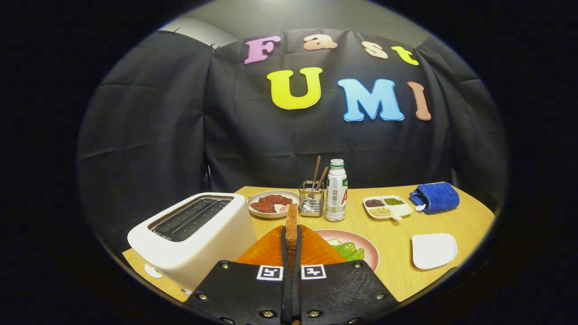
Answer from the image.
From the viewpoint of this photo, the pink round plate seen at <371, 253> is twenty-two centimetres away.
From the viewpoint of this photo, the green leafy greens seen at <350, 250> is twenty-three centimetres away.
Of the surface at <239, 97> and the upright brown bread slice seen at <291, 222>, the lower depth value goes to the upright brown bread slice seen at <291, 222>.
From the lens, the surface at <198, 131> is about eighty-one centimetres away.
